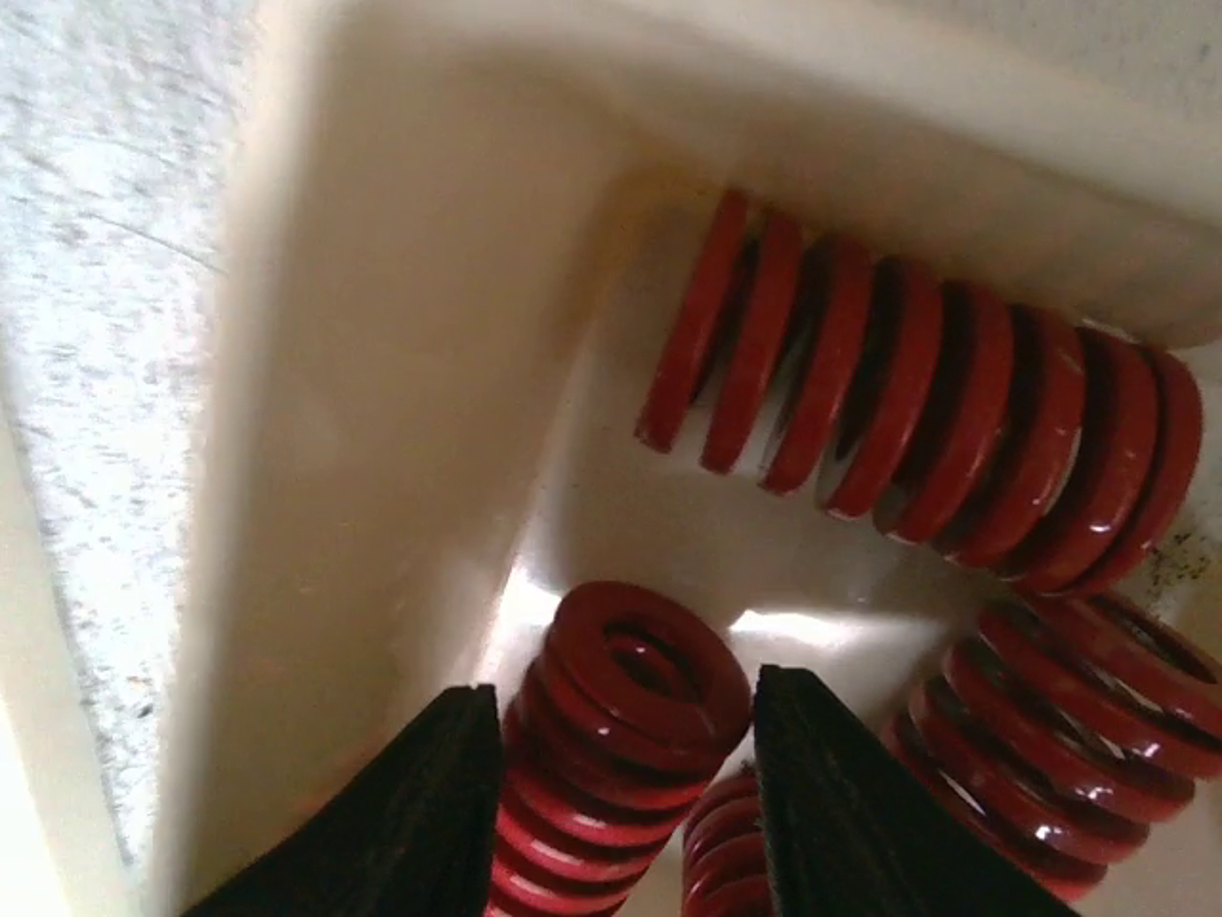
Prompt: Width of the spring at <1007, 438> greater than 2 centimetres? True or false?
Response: true

